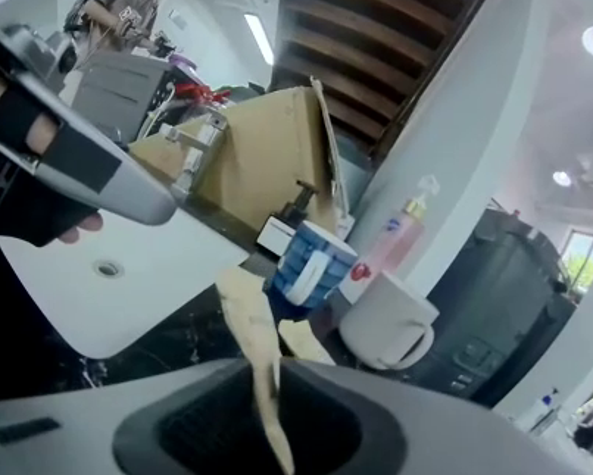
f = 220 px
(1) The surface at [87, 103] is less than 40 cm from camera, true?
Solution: no
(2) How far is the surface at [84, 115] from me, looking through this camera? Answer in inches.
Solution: 23.0 in from the camera.
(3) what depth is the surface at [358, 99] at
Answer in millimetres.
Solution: Its depth is about 1765 mm.
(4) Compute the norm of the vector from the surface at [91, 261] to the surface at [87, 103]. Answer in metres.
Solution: They're about 0.964 m apart.
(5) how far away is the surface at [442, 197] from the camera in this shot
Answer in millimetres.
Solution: Its depth is about 709 mm.
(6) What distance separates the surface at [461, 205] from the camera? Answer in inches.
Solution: About 23.5 in.
